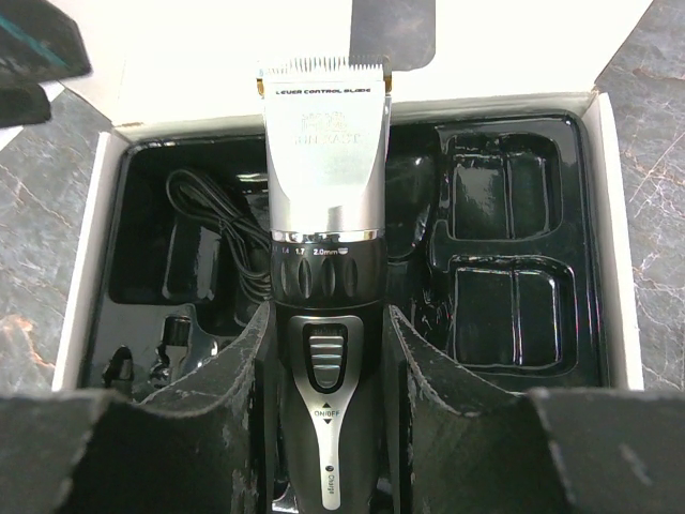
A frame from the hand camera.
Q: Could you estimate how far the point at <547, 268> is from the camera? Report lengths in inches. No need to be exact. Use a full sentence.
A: Along the camera's viewing axis, the point at <547, 268> is 7in out.
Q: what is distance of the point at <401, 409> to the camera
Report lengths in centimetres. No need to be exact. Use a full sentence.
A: The camera sees the point at <401, 409> at a depth of 10cm.
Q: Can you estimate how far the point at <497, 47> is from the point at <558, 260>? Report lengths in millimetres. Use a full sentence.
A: In the real scene, the point at <558, 260> and the point at <497, 47> are separated by 108mm, point to point.
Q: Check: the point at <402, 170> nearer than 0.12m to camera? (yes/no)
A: No
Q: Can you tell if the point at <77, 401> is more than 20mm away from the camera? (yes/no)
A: Yes
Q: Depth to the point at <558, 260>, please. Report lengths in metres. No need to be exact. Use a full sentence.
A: The distance between the lens and the point at <558, 260> is 0.18m.
